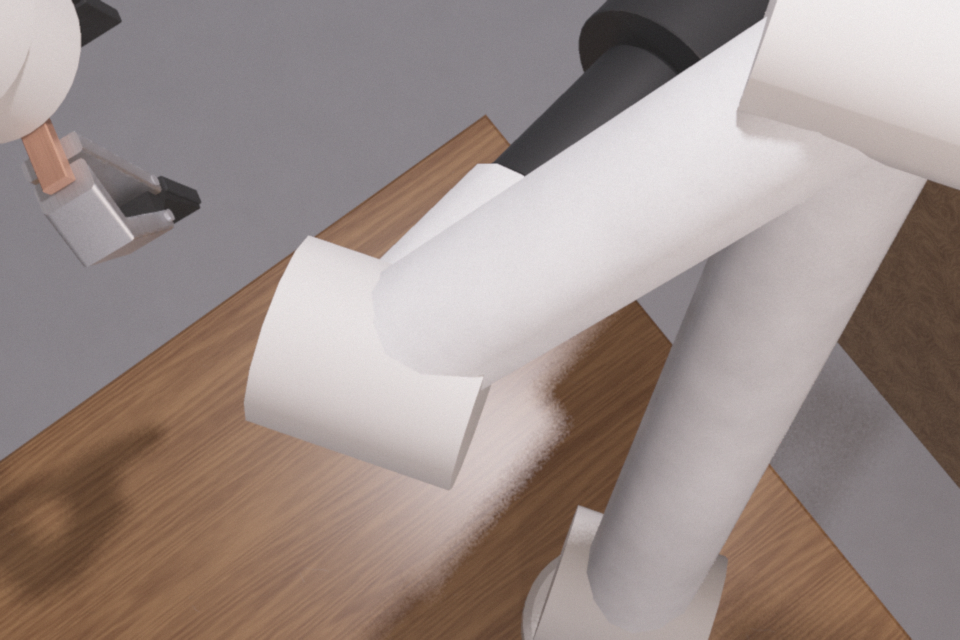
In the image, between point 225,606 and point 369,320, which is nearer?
point 369,320

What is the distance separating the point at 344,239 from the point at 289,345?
43.6 centimetres

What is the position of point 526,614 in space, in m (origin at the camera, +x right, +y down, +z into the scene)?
(0.023, 0.146, 0.863)

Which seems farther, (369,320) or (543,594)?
(543,594)

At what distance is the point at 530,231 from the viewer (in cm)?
47.9

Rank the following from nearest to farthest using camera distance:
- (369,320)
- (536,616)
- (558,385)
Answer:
(369,320), (536,616), (558,385)

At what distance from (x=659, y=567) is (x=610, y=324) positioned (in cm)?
29.2

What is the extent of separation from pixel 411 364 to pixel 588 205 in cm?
7.6

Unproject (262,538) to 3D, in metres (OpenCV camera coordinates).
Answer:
(-0.113, 0.113, 0.902)

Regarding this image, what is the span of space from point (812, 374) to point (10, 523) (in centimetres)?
50.6

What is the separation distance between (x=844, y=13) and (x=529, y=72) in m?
1.392

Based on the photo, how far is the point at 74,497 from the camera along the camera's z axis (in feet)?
2.974

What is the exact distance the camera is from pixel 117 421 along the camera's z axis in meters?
0.917

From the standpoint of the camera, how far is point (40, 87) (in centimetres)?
58.0

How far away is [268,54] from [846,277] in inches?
53.81

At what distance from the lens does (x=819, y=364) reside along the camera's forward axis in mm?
542

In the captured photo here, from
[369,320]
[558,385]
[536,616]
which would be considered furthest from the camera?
[558,385]

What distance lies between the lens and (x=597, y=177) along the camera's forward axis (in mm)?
467

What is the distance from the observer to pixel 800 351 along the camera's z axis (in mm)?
526

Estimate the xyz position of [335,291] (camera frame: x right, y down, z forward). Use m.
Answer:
(-0.043, -0.008, 0.515)

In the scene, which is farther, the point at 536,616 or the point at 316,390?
the point at 536,616

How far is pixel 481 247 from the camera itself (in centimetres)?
49.0

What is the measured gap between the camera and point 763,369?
0.534 meters
